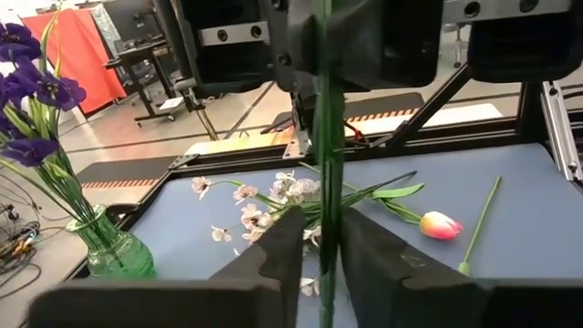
Suppose the left side of the image were blacked out. Would the green vase at pixel (120, 259) be hidden?
Yes

If you cropped rows off the bottom of the photo one at a time, which of the stem at pixel (498, 179) or the green vase at pixel (120, 259) would disappear first?
The green vase

To set a cup at the far left of the pair in the image, next to which object should it go, the stem at pixel (498, 179) or the green vase at pixel (120, 259)?
The green vase

Suppose the stem at pixel (498, 179) and the purple bloom at pixel (27, 150) swapped spots. In the image, which side of the purple bloom at pixel (27, 150) would the stem at pixel (498, 179) then be on: right or left?
Left

Which image direction, right or left, takes a centred tool away from the purple bloom at pixel (27, 150)?
Right

A laser rangefinder at the camera fires one pulse that strikes both the purple bloom at pixel (27, 150) and the stem at pixel (498, 179). Does the reflection off the purple bloom at pixel (27, 150) come back later?
No

